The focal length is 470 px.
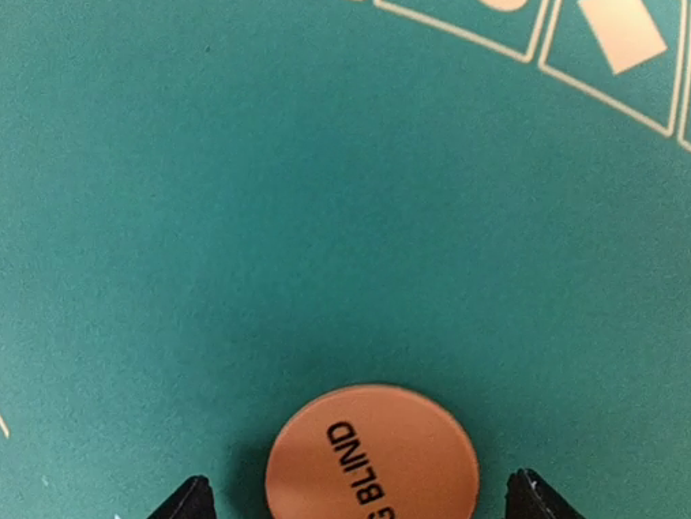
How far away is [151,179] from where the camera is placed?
4.19 inches

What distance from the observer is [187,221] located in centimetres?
10.6

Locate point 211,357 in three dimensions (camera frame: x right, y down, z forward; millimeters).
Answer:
(-31, 22, 103)

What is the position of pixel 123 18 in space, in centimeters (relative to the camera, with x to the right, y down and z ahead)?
(-6.3, -6.8, 11.0)

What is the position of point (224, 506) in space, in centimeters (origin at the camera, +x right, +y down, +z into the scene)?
(-3.0, 6.0, 10.1)

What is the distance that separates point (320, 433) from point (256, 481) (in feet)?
0.072

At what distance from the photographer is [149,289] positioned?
105mm

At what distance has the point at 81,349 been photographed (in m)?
0.104

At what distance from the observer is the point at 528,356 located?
0.101 meters

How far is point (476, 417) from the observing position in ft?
0.331

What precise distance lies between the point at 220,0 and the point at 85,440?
120 mm

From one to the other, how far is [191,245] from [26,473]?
0.274 ft

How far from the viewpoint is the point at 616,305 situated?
102 millimetres

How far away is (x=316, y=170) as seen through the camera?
0.106 metres

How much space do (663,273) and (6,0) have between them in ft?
0.711

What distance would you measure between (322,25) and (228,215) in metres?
0.053

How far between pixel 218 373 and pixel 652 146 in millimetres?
124

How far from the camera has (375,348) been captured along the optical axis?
103 millimetres
